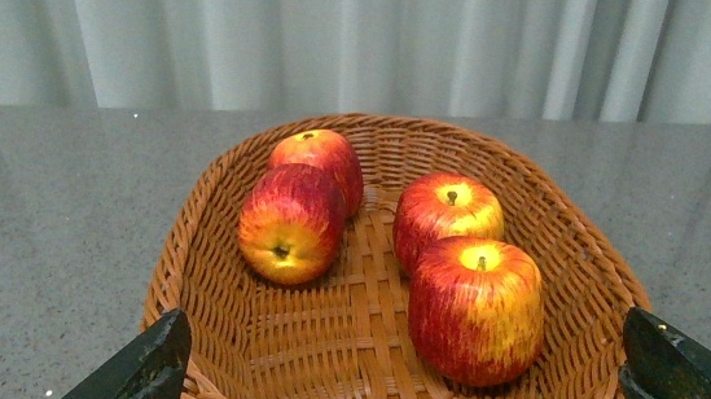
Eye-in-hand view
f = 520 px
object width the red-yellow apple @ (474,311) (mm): 63
